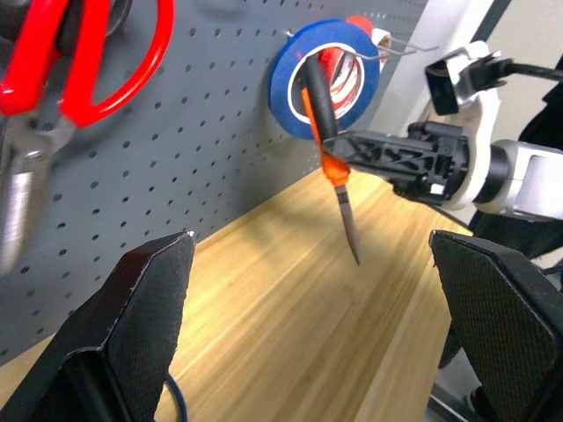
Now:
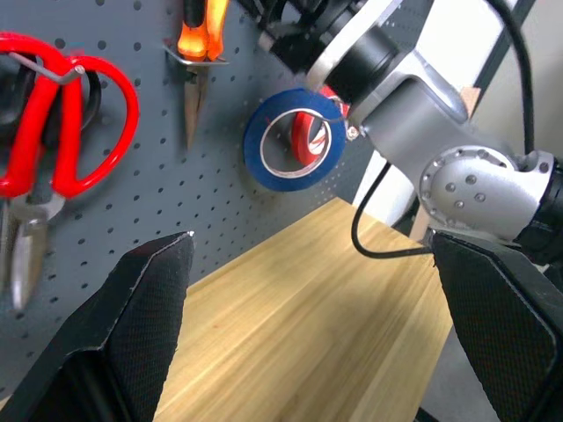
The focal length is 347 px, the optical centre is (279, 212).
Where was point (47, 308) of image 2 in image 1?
[53, 261]
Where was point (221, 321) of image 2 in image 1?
[237, 277]
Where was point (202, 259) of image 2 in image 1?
[213, 214]
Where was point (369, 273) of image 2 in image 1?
[382, 233]
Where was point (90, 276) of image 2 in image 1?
[101, 228]
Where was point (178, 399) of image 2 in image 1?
[200, 359]
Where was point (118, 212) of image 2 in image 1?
[135, 152]
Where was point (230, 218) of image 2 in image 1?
[245, 169]
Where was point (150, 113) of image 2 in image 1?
[179, 32]
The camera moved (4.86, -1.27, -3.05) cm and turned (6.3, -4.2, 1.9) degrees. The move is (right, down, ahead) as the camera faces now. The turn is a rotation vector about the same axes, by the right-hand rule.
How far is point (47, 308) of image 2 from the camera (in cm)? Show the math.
Match in image 1: (53, 261)
Lens distortion: small
With the camera's turn undone = (53, 261) rotated by (-6.3, 4.2, -1.9) degrees = (85, 305)
Shift in x = 85 - 47 = 38 px
Pixels from centre = 85 - 279 = -194 px
Depth = (focal length * move right - pixels from centre * move ahead) / shift = (347 * 4.86 - (-194) * (-3.05)) / 38 = (1686.42 - 591.7) / 38 = 1094.72 / 38 = 28.8 cm
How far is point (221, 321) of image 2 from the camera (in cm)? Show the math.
Match in image 1: (237, 277)
Lens distortion: small
With the camera's turn undone = (237, 277) rotated by (-6.3, 4.2, -1.9) degrees = (265, 318)
Shift in x = 265 - 221 = 44 px
Pixels from centre = 265 - 279 = -14 px
Depth = (focal length * move right - pixels from centre * move ahead) / shift = (347 * 4.86 - (-14) * (-3.05)) / 44 = (1686.42 - 42.7) / 44 = 1643.72 / 44 = 37.4 cm
